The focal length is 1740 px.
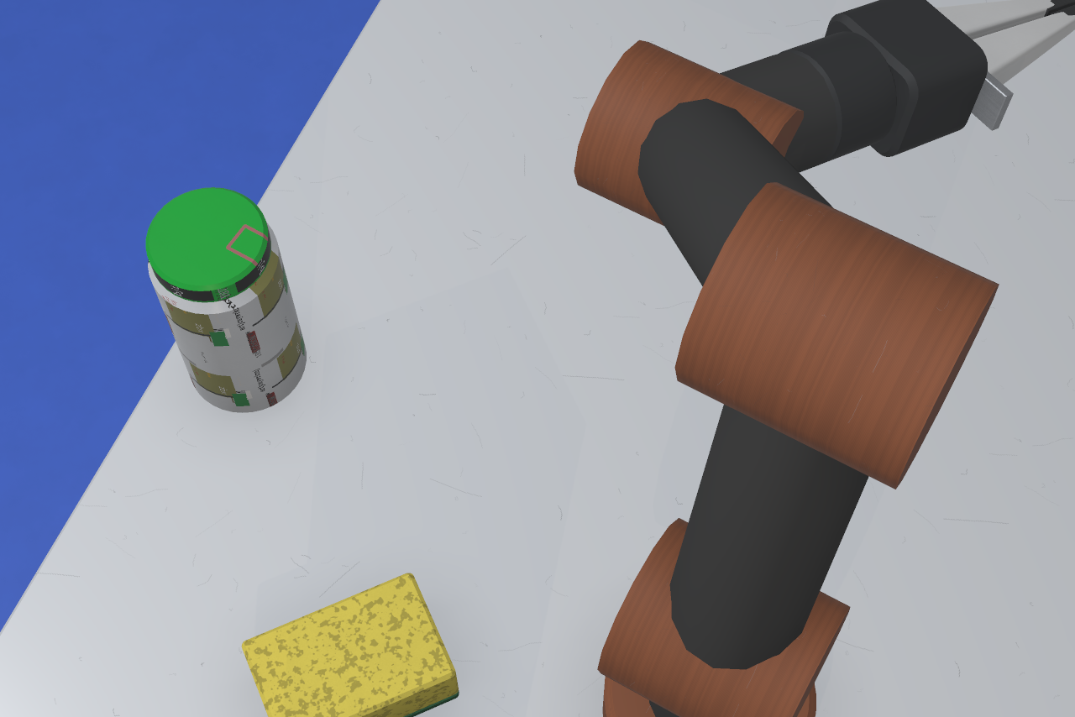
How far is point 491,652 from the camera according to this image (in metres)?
0.893

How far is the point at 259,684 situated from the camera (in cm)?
84.8

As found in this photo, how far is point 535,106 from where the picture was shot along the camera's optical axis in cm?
105.6

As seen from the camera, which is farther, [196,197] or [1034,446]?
[1034,446]

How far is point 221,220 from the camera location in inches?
33.79

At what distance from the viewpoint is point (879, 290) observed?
575mm

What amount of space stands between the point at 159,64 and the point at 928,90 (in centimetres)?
153.0

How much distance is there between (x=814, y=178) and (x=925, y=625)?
0.280 m

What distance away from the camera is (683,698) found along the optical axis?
752mm

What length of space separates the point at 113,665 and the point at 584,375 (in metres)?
0.296

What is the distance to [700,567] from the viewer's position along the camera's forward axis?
703mm

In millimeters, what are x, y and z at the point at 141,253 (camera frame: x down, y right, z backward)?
(-126, -477, -2093)

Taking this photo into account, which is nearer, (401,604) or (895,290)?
(895,290)

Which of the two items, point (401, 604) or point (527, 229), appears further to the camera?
point (527, 229)

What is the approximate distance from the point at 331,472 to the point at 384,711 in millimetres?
149

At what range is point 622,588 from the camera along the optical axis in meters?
0.909

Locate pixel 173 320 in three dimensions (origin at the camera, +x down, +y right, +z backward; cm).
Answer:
(-1.9, -18.4, -87.8)
